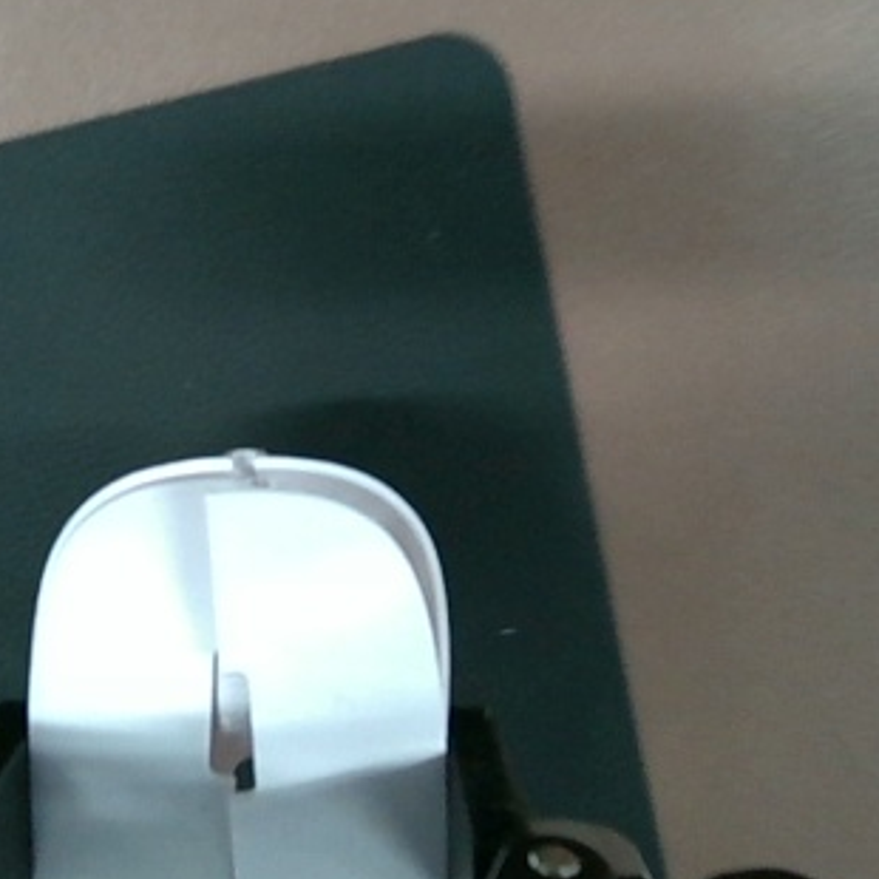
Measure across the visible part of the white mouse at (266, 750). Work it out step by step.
Physical size ≈ 5.3 cm
Edges: (30, 753), (447, 748)
Size in the image = sqrt((447 - 30)^2 + (753 - 748)^2) = 417 px
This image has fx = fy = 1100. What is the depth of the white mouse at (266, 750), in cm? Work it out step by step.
Depth = focal length * physical size / size in the image = 1100 * 5.3 / 417 = 14.0 cm
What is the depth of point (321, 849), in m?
0.137
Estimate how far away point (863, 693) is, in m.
0.207
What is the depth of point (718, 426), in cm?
19.8
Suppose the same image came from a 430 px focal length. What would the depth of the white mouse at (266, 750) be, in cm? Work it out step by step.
Depth = focal length * physical size / size in the image = 430 * 5.3 / 417 = 5.5 cm
